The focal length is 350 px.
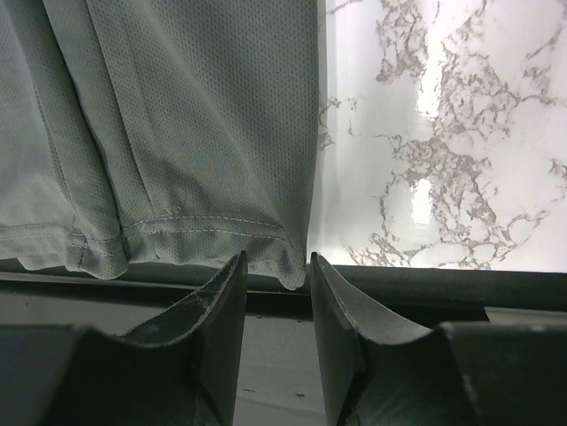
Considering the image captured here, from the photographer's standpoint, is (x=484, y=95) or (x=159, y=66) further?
(x=159, y=66)

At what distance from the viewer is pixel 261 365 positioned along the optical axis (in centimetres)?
20.8

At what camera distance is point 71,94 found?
15.0cm

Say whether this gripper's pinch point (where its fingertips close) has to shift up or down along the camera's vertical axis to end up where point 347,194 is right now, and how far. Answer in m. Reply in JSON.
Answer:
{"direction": "up", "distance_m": 0.029}

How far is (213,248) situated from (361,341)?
11.6cm

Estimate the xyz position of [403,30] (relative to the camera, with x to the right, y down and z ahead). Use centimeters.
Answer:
(4.0, -6.0, 11.3)

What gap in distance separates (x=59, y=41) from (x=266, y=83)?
0.292 ft

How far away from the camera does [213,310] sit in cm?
8.7

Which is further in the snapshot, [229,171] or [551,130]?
[229,171]

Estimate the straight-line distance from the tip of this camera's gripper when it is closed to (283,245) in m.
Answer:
0.011

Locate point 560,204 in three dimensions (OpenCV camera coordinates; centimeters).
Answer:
(10.4, -0.3, 12.8)

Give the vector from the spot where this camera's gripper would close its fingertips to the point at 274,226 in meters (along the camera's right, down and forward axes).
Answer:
(-0.001, -0.015, 0.007)

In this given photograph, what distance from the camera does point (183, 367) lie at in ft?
0.183

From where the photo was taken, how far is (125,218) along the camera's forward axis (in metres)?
0.171

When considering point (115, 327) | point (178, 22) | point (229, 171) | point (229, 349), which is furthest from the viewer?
point (115, 327)

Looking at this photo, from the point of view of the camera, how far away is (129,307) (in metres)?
0.215

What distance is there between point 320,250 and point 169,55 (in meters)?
0.104

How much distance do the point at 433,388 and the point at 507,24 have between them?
116 mm

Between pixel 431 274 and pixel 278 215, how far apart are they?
7.4 centimetres

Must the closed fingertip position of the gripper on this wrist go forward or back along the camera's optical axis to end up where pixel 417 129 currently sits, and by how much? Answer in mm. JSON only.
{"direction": "back", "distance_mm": 22}

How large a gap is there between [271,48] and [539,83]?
0.294ft

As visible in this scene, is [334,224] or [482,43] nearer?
[482,43]

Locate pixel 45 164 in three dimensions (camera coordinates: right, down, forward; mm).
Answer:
(-115, -24, 166)

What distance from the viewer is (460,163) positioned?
0.424ft

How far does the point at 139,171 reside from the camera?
0.160m

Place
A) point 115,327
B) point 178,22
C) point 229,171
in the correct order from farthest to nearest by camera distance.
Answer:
point 115,327
point 229,171
point 178,22

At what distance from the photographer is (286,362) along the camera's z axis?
0.201m
